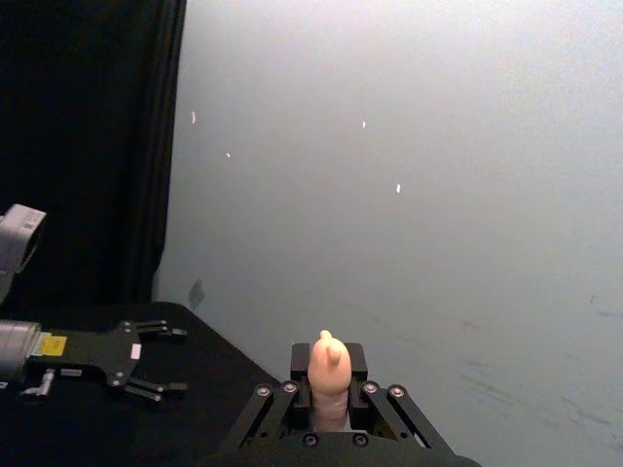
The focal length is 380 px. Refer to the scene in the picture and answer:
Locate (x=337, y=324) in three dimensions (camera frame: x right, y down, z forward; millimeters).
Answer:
(43, 138, 581)

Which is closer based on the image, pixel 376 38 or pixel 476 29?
pixel 476 29

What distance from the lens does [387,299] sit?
51.8 cm

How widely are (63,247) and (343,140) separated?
718 mm

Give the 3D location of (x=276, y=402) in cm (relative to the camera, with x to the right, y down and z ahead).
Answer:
(-1.1, 5.6, 12.6)

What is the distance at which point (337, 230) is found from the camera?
0.586 m

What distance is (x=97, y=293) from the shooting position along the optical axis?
968 millimetres

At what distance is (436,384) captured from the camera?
46.5 centimetres

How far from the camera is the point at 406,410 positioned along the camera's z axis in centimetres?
12.5

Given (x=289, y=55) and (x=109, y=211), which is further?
(x=109, y=211)

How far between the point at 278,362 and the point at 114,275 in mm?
562

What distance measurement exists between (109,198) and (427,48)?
0.806 m

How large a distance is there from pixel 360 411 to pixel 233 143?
0.731 m

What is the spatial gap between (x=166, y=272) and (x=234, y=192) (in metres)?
0.358

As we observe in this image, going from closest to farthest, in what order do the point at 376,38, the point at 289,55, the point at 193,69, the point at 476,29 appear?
the point at 476,29
the point at 376,38
the point at 289,55
the point at 193,69

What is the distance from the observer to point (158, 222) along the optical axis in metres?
0.993

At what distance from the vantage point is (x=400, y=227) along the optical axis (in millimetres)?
507

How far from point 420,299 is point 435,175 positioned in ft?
0.511

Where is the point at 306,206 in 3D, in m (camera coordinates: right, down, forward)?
(-0.005, -0.045, 0.635)

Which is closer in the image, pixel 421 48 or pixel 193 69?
pixel 421 48

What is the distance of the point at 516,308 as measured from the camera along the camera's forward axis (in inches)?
15.87

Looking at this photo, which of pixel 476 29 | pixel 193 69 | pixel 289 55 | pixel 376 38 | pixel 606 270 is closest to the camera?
pixel 606 270

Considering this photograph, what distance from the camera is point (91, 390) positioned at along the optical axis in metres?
0.545
